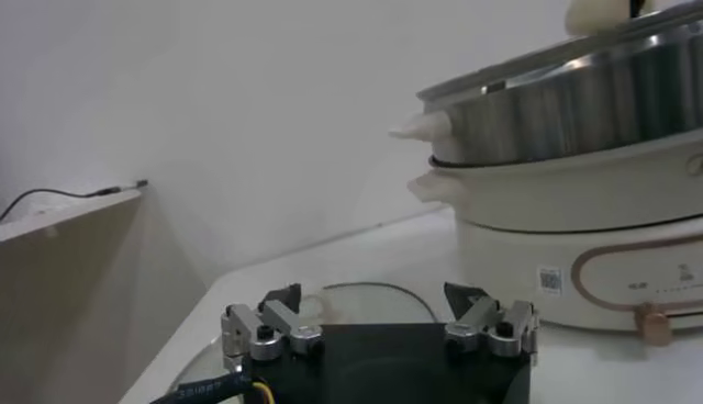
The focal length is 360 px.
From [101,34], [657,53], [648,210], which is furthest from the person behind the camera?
[101,34]

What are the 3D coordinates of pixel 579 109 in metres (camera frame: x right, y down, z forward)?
(0.144, -0.062, 0.229)

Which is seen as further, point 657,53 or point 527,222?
point 527,222

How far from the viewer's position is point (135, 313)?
0.74 meters

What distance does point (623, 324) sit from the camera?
0.841ft

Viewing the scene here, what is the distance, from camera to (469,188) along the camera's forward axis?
1.032 ft

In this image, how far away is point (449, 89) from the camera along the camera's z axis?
0.30 meters

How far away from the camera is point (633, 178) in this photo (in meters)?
0.23

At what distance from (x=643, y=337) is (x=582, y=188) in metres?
0.11

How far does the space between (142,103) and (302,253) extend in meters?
0.40

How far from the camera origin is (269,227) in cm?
71.5

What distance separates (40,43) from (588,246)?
2.855ft

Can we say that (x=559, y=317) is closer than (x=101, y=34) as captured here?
Yes

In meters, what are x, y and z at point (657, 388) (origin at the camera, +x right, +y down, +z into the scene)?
(0.188, 0.113, 0.222)

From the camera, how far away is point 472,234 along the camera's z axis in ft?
1.11

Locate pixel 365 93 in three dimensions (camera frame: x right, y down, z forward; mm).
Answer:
(19, -206, 666)

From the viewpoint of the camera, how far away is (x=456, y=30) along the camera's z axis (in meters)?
0.65

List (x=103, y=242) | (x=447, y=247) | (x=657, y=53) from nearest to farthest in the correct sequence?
(x=657, y=53)
(x=447, y=247)
(x=103, y=242)

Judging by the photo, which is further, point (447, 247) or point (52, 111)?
point (52, 111)

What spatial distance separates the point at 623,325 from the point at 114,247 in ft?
2.67

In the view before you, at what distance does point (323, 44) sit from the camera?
0.64m

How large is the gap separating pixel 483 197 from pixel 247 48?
0.53 meters

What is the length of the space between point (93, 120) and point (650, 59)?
2.622 feet
